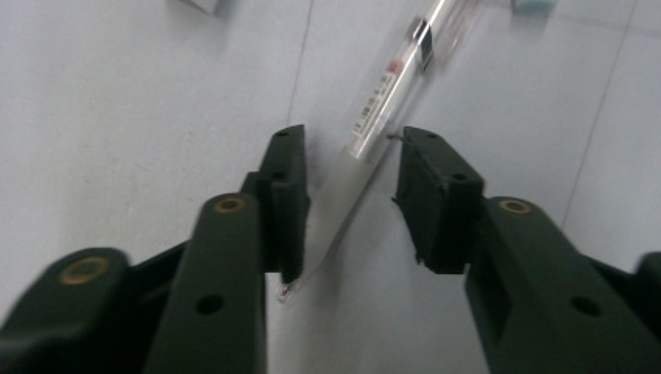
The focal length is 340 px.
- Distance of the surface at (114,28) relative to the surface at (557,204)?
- 6.1 inches
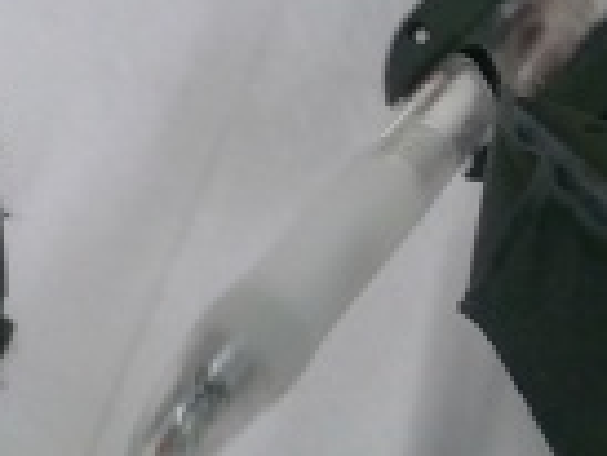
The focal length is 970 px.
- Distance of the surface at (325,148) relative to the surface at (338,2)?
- 2.1 inches
